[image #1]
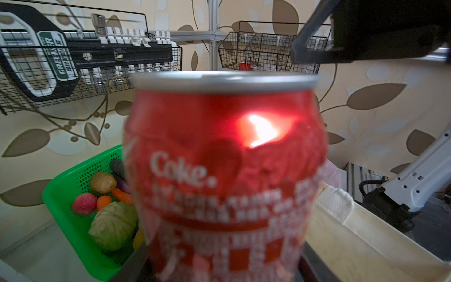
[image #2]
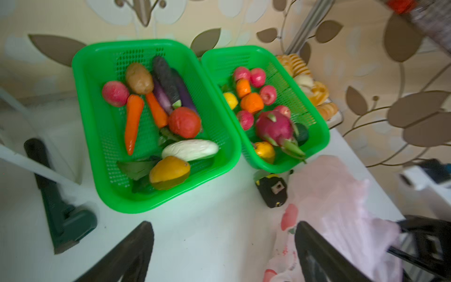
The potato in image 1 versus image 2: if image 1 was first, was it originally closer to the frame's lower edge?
Yes

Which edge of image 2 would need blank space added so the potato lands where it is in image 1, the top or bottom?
Top

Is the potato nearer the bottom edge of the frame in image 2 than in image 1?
No

